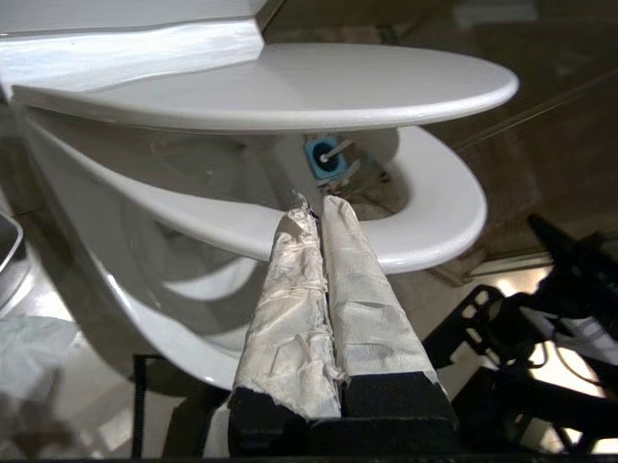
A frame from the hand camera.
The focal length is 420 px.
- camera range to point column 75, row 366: 80 centimetres
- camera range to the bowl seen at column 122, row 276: 50 centimetres
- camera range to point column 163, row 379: 87 centimetres
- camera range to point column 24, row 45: 49 centimetres
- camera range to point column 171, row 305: 53 centimetres
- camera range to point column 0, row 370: 73 centimetres
